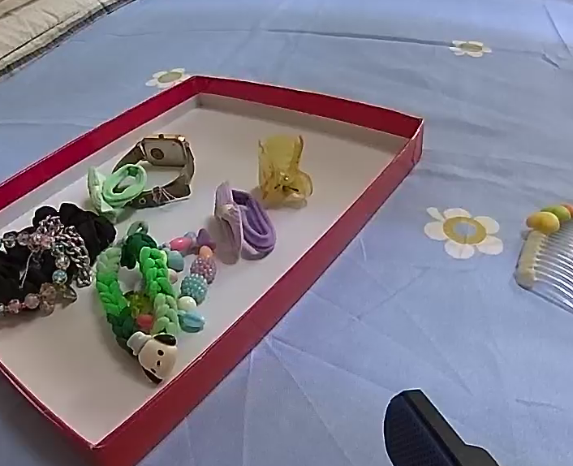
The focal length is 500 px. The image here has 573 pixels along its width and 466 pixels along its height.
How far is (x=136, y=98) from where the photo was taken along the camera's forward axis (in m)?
0.46

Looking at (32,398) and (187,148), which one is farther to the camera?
(187,148)

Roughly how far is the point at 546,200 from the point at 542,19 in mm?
407

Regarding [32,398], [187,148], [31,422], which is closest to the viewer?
[32,398]

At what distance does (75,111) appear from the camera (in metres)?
0.45

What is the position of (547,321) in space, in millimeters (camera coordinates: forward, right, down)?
(219, 130, 41)

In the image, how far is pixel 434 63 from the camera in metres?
0.46

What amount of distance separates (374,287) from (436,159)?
133mm

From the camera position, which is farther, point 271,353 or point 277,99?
point 277,99

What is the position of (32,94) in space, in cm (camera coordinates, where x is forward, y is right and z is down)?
(50.4, -28.5, -16.3)

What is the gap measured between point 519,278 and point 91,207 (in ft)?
0.88

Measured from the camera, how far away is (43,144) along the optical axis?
0.40 m

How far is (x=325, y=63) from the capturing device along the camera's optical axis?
47.4cm

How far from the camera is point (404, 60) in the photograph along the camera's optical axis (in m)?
0.47

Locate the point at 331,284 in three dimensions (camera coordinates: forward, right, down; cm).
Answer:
(24.9, 2.3, 2.5)

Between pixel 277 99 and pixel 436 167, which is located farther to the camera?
pixel 277 99

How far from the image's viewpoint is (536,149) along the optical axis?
1.101ft

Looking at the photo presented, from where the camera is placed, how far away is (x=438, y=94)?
0.41m

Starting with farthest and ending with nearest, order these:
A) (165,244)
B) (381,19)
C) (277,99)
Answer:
(381,19) > (277,99) > (165,244)

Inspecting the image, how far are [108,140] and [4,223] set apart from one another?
0.10 meters

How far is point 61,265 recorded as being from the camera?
0.800 feet

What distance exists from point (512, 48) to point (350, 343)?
42.5 cm

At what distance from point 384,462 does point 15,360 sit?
177 mm
